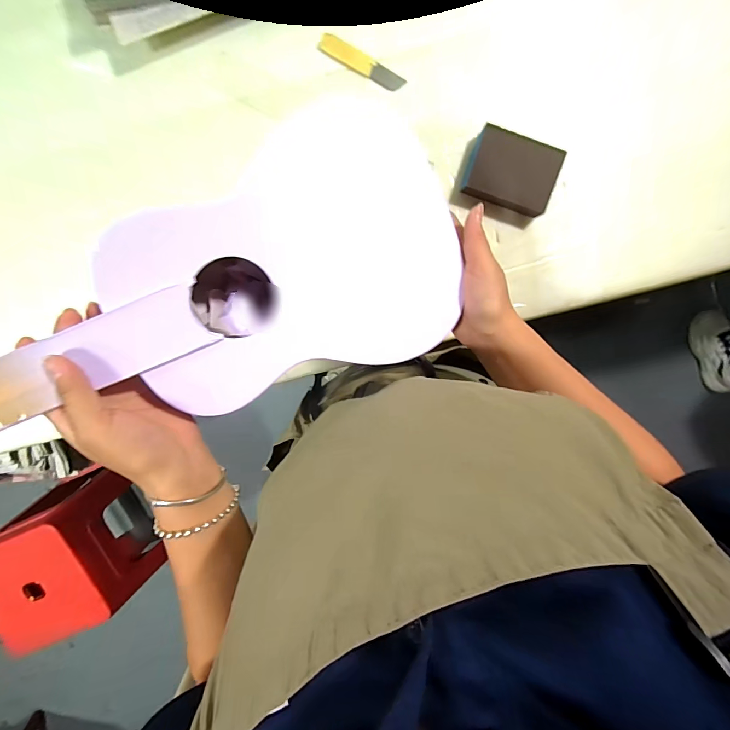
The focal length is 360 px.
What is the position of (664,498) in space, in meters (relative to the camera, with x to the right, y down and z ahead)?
(0.131, 0.059, 0.159)

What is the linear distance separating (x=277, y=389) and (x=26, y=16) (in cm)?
77.8

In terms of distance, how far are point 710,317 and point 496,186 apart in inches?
45.16

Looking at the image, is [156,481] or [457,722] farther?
[156,481]

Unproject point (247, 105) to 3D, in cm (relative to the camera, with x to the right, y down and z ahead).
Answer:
(-13.3, -29.2, 40.7)

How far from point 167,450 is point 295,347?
11.6 cm

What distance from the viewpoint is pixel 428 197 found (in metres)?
0.43

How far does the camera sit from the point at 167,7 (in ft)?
1.20

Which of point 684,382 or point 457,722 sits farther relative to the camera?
point 684,382

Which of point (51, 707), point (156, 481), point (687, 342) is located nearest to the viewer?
point (156, 481)

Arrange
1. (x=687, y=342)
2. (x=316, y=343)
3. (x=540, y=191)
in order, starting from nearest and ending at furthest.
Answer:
(x=316, y=343) < (x=540, y=191) < (x=687, y=342)

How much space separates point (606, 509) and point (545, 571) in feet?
0.14

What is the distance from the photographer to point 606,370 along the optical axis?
1.34 m

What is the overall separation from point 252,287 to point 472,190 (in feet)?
0.99

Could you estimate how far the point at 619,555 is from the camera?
0.459 feet

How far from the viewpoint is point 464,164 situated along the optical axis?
424mm

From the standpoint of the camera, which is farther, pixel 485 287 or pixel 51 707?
pixel 51 707

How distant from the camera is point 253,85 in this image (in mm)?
405

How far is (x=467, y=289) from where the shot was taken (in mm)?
311

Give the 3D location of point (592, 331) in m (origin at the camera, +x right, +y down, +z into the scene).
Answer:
(0.827, -0.120, 1.313)

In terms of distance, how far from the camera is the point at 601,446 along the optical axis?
0.605 feet

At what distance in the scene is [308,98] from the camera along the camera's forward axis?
1.366ft
